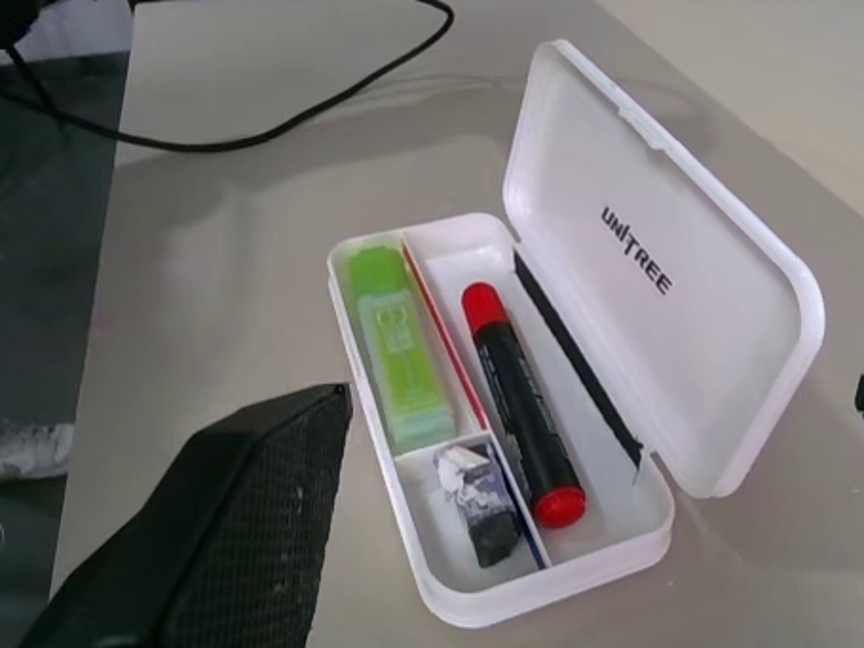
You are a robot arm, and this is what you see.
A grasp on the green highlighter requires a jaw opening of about 2.2 centimeters.
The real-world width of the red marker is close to 1.7 centimeters.
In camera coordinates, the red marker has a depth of 24.4 centimeters.
